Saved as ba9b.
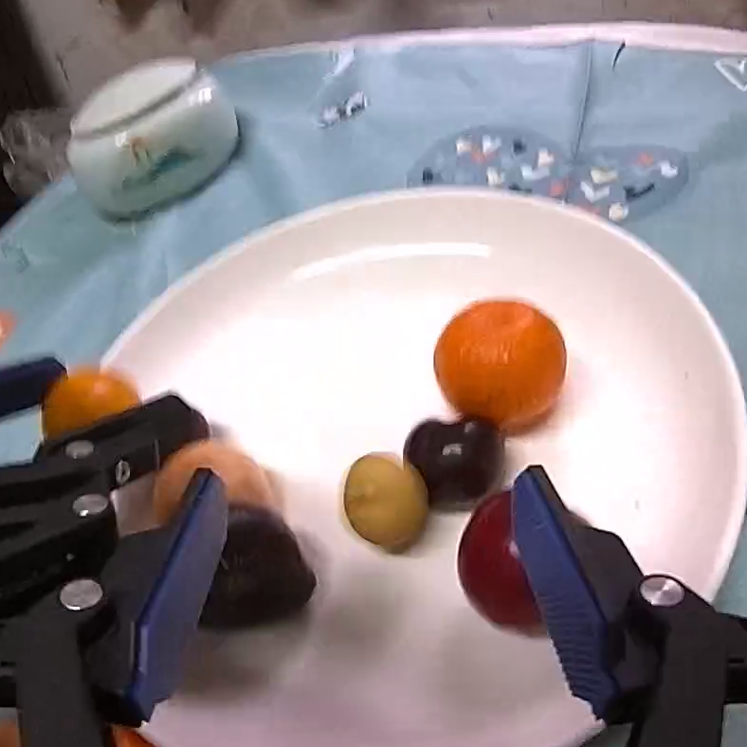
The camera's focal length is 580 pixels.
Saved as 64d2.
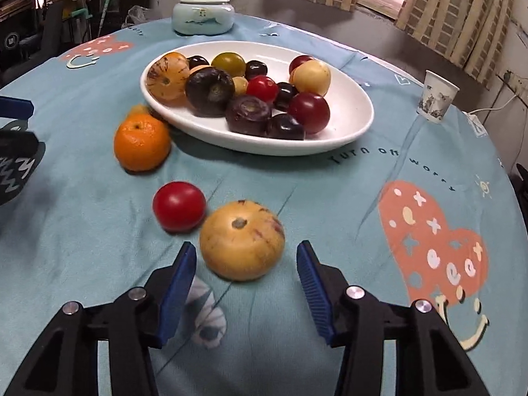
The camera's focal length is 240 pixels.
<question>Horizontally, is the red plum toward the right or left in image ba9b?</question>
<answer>right</answer>
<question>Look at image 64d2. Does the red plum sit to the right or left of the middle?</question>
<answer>left</answer>
